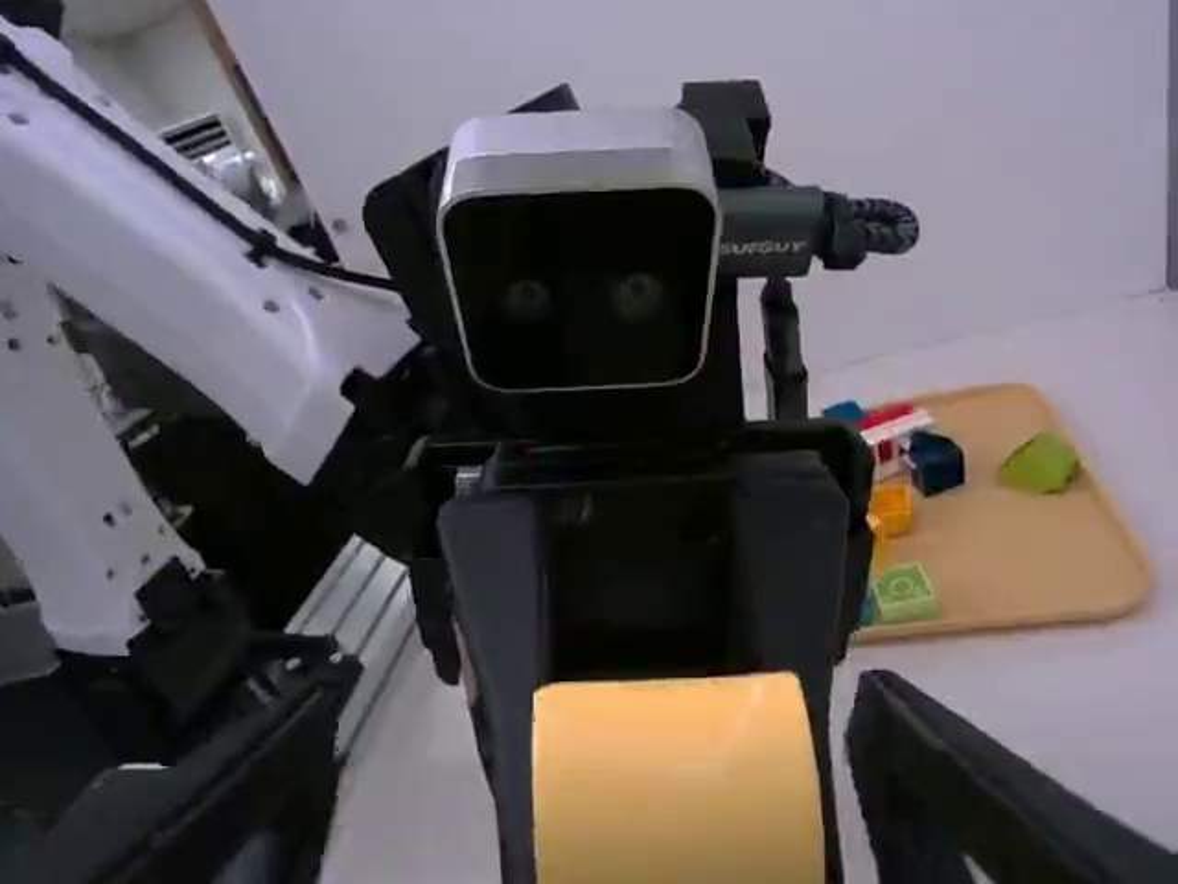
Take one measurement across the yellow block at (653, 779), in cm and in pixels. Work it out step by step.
Actual size ~ 3.2 cm
Edges: (534, 779), (816, 779)
Size in the image = 816 - 534 = 282 px
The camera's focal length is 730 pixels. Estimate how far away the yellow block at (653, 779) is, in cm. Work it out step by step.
Depth = focal length * actual size / size in the image = 730 * 3.2 / 282 = 8.3 cm
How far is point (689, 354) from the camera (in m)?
0.129
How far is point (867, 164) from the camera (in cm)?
66.1
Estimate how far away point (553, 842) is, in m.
0.082
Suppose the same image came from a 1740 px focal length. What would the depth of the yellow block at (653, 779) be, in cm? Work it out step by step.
Depth = focal length * actual size / size in the image = 1740 * 3.2 / 282 = 19.7 cm
